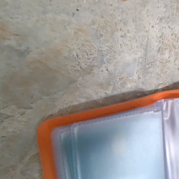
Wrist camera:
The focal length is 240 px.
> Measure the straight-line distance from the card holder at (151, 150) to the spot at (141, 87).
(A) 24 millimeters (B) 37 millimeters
(B) 37 millimeters
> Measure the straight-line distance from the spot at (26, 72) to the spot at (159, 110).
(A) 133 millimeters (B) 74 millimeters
(B) 74 millimeters
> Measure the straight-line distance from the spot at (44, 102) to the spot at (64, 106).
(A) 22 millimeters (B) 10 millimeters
(B) 10 millimeters
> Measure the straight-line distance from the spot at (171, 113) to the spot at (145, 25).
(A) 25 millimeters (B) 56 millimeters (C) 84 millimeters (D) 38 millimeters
(B) 56 millimeters
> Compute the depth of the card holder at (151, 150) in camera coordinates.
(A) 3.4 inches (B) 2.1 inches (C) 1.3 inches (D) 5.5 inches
(D) 5.5 inches
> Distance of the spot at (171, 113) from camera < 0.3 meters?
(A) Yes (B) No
(A) Yes
